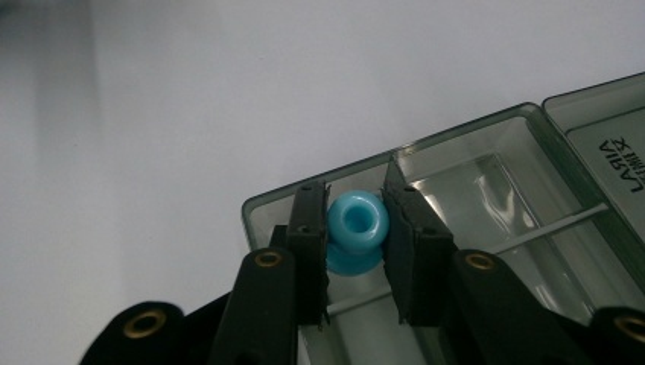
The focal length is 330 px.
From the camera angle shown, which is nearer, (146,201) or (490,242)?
(490,242)

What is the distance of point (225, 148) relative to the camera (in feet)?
0.622

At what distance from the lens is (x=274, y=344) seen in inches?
1.89

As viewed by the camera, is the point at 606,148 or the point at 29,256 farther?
the point at 29,256

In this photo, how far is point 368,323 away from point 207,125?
141mm

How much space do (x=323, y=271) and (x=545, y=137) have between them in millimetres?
115

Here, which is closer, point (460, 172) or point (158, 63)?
point (460, 172)

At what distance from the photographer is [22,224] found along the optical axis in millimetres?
185

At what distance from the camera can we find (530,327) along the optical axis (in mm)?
51

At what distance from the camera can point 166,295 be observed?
0.163m

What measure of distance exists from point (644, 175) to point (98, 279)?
0.264m

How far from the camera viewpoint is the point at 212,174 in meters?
0.185

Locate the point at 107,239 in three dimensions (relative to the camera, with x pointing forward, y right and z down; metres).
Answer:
(0.177, -0.115, 0.030)

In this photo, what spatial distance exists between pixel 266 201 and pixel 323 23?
0.145m

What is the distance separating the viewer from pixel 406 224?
0.262ft

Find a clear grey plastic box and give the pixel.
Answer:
(525,175)

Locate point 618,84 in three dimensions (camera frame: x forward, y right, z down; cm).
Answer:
(15.5, 14.1, -4.7)

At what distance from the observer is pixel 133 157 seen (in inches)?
7.62
